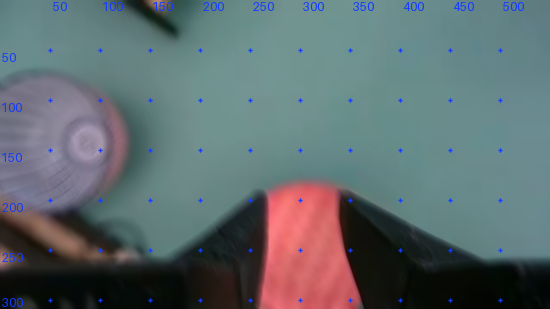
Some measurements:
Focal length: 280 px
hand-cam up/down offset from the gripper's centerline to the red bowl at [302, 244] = Down 0.102 metres.
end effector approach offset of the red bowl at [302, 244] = 0.109 metres.
